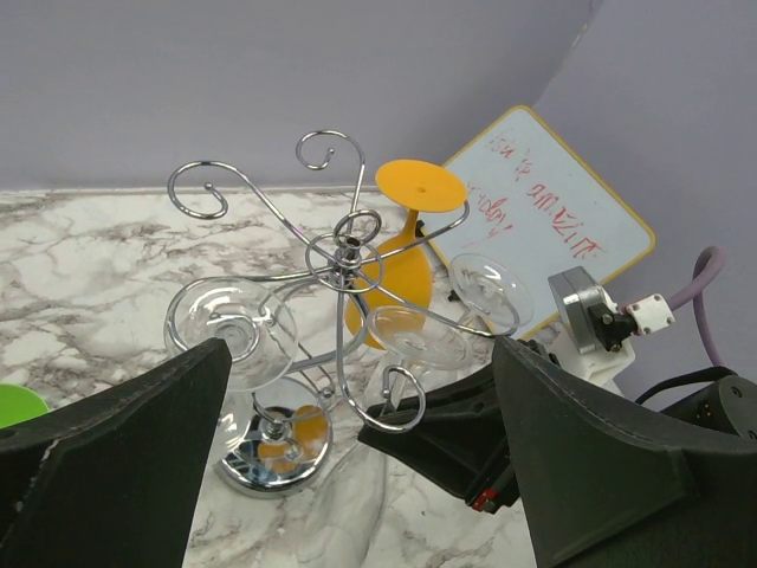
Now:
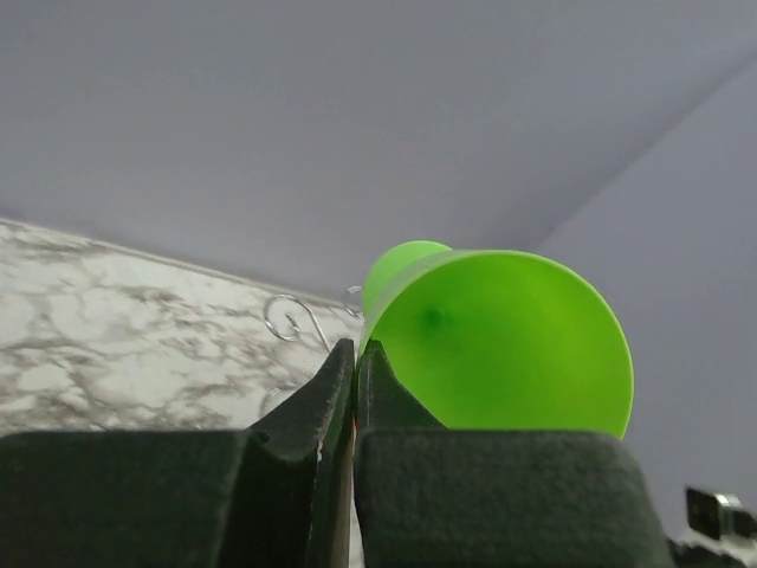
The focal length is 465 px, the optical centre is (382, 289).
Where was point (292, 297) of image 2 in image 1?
[297, 193]
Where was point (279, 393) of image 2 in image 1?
[301, 300]
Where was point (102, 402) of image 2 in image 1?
[102, 358]
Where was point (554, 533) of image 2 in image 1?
on the gripper
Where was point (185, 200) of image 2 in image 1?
[121, 110]
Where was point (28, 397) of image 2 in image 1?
[19, 370]
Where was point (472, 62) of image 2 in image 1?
out of view
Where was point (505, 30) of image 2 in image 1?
out of view
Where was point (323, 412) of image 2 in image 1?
on the gripper
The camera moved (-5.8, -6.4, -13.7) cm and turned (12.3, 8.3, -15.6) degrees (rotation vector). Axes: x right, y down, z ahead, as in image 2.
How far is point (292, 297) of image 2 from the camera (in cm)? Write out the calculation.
In image 1: (297, 193)
Lens distortion: small
Corrected for the turn = (297, 193) rotated by (-12.3, -8.3, 15.6) degrees = (245, 263)
Shift in x = 245 - 292 = -47 px
Pixels from centre = 245 - 382 = -137 px
Depth = (focal length * move right - pixels from centre * move ahead) / shift = (465 * (-5.8) - (-137) * (-13.7)) / (-47) = (-2697 - 1876.9) / (-47) = -4573.9 / (-47) = 97.3 cm
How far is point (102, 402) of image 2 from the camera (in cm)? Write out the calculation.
In image 1: (102, 358)
Lens distortion: small
Corrected for the turn = (102, 358) rotated by (-12.3, -8.3, 15.6) degrees = (-38, 375)
Shift in x = -38 - 102 = -140 px
Pixels from centre = -38 - 382 = -420 px
Depth = (focal length * move right - pixels from centre * move ahead) / shift = (465 * (-5.8) - (-420) * (-13.7)) / (-140) = (-2697 - 5754) / (-140) = -8451 / (-140) = 60.4 cm
